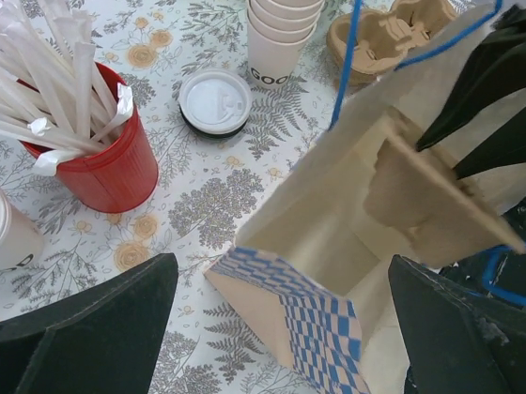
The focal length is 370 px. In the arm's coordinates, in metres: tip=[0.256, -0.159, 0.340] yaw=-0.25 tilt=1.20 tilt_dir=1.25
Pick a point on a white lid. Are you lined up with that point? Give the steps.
White lid: pixel (215, 98)
Going straight down, the gripper lands at: (236, 314)
Offset right in the image ≈ -0.044 m
Offset up in the image ≈ 0.277 m
Image right, in the arm's axes = (cos(yaw), sin(yaw)) = (cos(-0.25), sin(-0.25)) = (0.969, -0.247)
Image up, in the arm's axes = (-sin(yaw), cos(yaw)) = (0.247, 0.969)
Move = offset right × image right + offset up × image up = -0.044 × (0.969, -0.247) + 0.277 × (0.247, 0.969) = (0.026, 0.279) m
Goal = tip + move = (0.256, -0.159) + (0.026, 0.279) = (0.282, 0.120) m
Length of the move = √(0.026² + 0.279²) = 0.280 m
Lined up (within 0.02 m)? 0.280 ≥ 0.02, so no
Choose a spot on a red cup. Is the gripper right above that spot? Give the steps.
Red cup: pixel (113, 180)
Going straight down, the gripper lands at: (236, 314)
Offset right in the image ≈ -0.135 m
Offset up in the image ≈ 0.121 m
Image right, in the arm's axes = (cos(yaw), sin(yaw)) = (cos(-0.25), sin(-0.25)) = (0.969, -0.247)
Image up, in the arm's axes = (-sin(yaw), cos(yaw)) = (0.247, 0.969)
Move = offset right × image right + offset up × image up = -0.135 × (0.969, -0.247) + 0.121 × (0.247, 0.969) = (-0.101, 0.151) m
Goal = tip + move = (0.256, -0.159) + (-0.101, 0.151) = (0.155, -0.008) m
Length of the move = √((-0.101)² + 0.151²) = 0.182 m
Lined up (within 0.02 m)? 0.182 ≥ 0.02, so no
